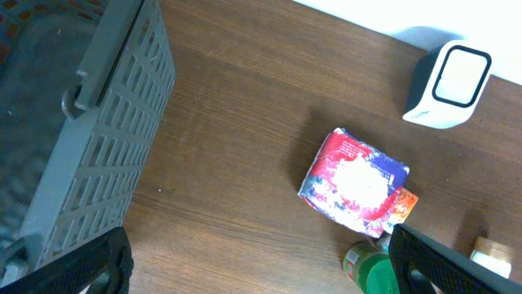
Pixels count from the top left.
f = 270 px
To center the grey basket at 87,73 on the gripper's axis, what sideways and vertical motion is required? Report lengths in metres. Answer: Go 0.111 metres left and 0.041 metres up.
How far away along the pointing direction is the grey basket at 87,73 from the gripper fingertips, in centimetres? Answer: 10.0 centimetres or so.
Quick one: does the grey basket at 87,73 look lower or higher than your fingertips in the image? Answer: The grey basket at 87,73 is higher in the image.
